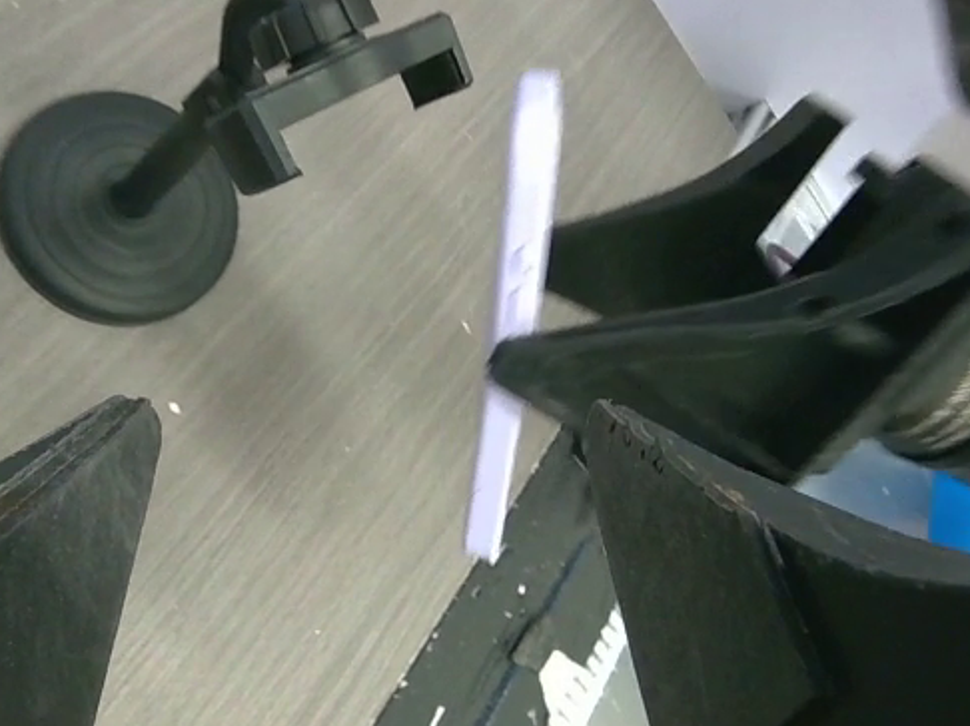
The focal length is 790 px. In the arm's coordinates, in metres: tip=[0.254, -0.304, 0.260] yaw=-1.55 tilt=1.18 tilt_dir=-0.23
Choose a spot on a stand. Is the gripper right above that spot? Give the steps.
Stand: pixel (116, 206)
Spot straight below the gripper: (92, 464)
Error right in the picture ~ -0.003 m
Error up in the picture ~ 0.115 m
Picture right, in the arm's axes = (cos(yaw), sin(yaw)) = (cos(-1.55), sin(-1.55)) = (0.021, -1.000)
Picture up, in the arm's axes = (-sin(yaw), cos(yaw)) = (1.000, 0.021)
Move = error right * picture right + error up * picture up = -0.003 * (0.021, -1.000) + 0.115 * (1.000, 0.021) = (0.115, 0.005) m
New position = tip + move = (0.254, -0.304) + (0.115, 0.005) = (0.369, -0.299) m
Length of the move = sqrt(0.115**2 + 0.005**2) = 0.115 m
Lined up (within 0.02 m)? 0.115 >= 0.02, so no
